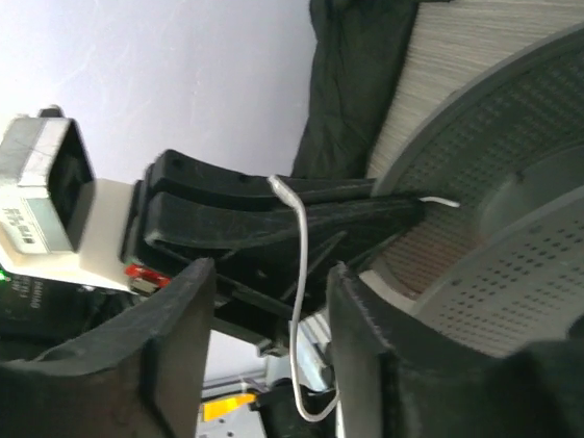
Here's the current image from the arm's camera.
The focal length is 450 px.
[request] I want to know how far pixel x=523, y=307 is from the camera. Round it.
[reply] about 17 centimetres
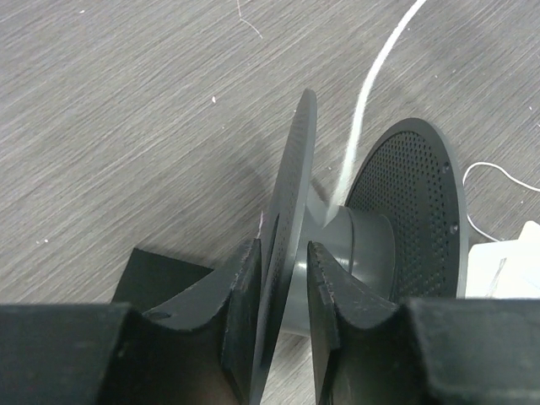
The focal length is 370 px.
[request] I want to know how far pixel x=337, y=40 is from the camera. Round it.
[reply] about 36 centimetres
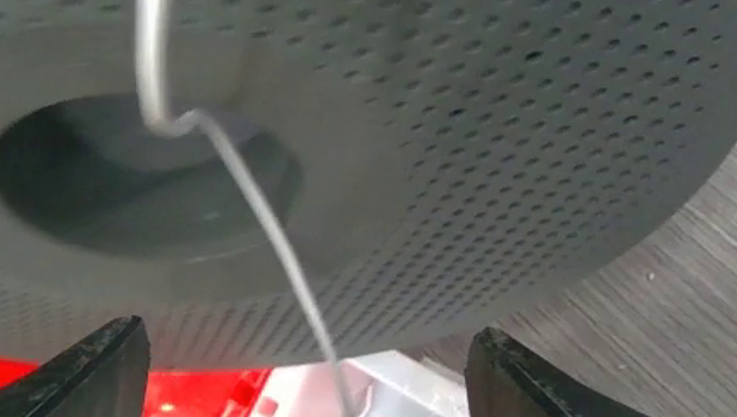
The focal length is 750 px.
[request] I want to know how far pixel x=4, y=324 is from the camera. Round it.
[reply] about 15 centimetres
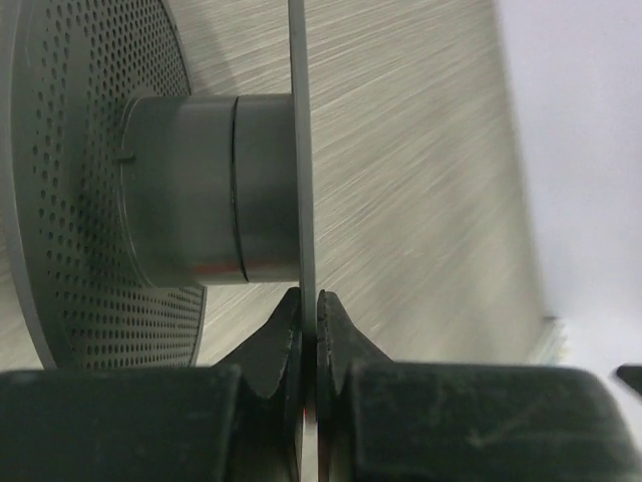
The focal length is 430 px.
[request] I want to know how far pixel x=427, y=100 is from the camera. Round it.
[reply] about 45 centimetres
